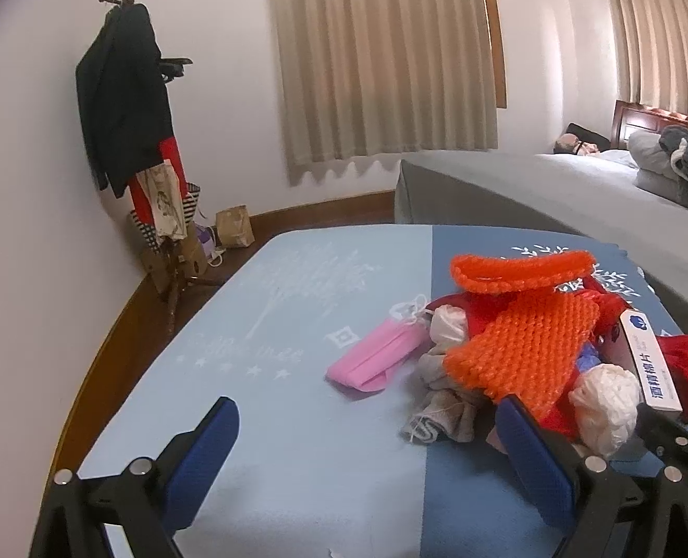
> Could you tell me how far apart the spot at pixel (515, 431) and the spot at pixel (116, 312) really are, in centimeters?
149.3
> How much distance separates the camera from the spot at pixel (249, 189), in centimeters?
199.4
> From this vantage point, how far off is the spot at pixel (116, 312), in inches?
44.7
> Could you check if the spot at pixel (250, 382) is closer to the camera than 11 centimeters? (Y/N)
N
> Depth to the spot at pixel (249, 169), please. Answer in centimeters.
193.2
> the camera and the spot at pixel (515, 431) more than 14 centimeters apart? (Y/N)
N
